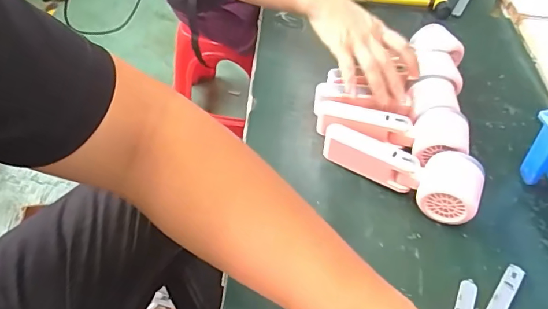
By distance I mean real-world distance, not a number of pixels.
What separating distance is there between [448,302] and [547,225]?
0.157m

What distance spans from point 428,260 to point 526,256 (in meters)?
0.102

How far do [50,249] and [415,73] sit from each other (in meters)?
0.473

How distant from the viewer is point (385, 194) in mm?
484

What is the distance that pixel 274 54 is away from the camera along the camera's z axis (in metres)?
0.651

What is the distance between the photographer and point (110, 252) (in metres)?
0.535

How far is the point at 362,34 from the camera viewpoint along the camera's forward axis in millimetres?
504

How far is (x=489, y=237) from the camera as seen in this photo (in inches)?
17.94

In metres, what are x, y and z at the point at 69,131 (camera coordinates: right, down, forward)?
(-0.124, -0.014, 0.268)

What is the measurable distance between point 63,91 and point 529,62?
64.0 cm

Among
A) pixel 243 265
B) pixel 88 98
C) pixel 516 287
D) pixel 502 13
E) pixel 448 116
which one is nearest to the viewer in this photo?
pixel 88 98

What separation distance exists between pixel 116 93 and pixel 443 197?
316mm

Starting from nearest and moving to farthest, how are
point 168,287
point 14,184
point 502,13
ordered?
point 168,287, point 502,13, point 14,184

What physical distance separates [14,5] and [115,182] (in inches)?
4.74

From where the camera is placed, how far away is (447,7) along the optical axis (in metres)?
0.722

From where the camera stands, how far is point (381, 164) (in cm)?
46.6

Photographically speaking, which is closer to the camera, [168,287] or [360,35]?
[360,35]

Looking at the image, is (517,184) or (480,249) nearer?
(480,249)

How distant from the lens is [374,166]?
1.548ft

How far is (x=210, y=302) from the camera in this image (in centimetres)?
55.9

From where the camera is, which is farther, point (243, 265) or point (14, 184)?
point (14, 184)

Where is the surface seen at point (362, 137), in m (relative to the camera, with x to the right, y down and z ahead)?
(0.096, -0.018, 0.480)

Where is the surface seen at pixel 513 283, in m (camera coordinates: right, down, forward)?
(0.224, 0.121, 0.418)
